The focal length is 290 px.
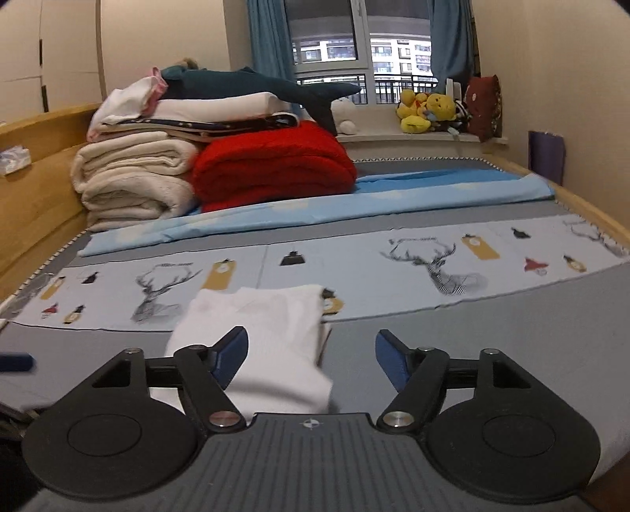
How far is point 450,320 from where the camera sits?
1.420 feet

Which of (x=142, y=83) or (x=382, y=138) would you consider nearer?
(x=142, y=83)

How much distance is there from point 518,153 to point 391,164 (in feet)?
2.562

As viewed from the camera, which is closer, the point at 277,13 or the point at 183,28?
the point at 183,28

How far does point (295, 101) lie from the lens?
1023 mm

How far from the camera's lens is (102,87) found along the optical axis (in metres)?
1.148

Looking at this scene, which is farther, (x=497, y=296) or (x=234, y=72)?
(x=234, y=72)

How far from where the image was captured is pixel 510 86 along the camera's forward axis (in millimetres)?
1092

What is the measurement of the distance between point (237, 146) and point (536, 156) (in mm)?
1392

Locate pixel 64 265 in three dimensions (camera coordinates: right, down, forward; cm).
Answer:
(-91.4, 0.3, 80.0)

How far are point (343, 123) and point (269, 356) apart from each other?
1337 mm

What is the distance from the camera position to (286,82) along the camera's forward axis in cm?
98.6

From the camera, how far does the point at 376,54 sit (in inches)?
71.92

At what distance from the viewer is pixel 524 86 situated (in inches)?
41.87

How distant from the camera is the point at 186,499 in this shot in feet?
0.109

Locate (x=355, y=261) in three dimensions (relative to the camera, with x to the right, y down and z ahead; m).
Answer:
(0.093, -0.006, 0.629)

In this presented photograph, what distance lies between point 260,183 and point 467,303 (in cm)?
76.1
